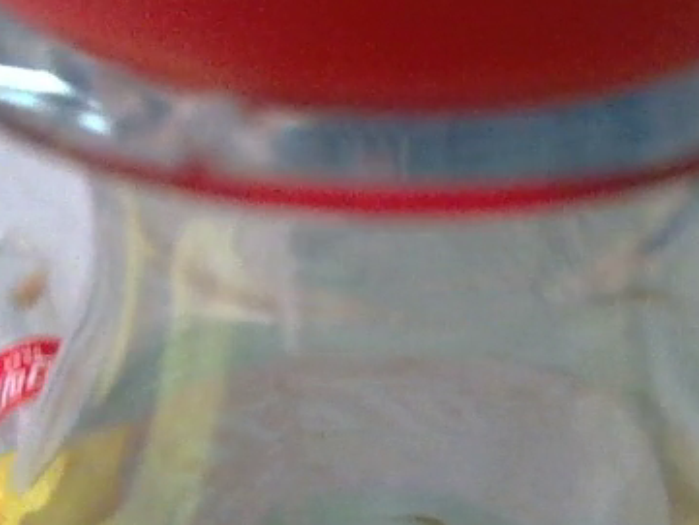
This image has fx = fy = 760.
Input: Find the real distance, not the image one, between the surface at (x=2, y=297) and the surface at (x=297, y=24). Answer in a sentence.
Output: Measured in 3D, the distance from the surface at (x=2, y=297) to the surface at (x=297, y=24) is 46.4 cm.
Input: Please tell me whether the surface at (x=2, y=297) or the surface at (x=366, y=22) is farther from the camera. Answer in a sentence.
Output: Comparing how far the surface at (x=2, y=297) and the surface at (x=366, y=22) are from the camera, the farther is the surface at (x=2, y=297).
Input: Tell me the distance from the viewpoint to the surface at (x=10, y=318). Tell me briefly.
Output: The camera depth at the surface at (x=10, y=318) is 61.5 cm.
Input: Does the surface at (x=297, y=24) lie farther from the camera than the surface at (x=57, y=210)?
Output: No
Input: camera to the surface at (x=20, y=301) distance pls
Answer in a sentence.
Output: From the viewpoint of this photo, the surface at (x=20, y=301) is 60.9 cm away.
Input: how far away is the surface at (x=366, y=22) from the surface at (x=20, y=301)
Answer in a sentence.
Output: The segment joining the surface at (x=20, y=301) and the surface at (x=366, y=22) has a length of 48.2 cm.
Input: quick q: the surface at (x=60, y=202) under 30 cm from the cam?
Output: No
